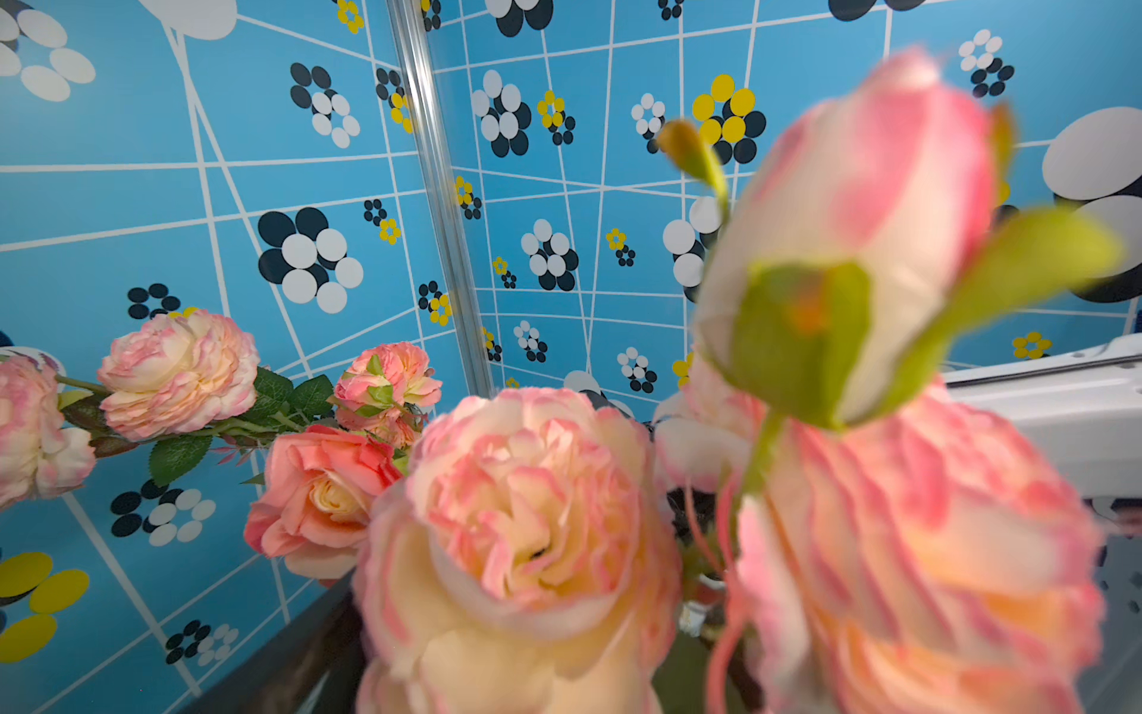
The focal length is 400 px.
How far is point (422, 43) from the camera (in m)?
0.611
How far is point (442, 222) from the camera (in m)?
0.704
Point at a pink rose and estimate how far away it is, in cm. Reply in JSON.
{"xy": [331, 469], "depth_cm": 19.1}
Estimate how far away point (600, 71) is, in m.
0.544
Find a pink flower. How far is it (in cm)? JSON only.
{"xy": [180, 370], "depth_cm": 23.9}
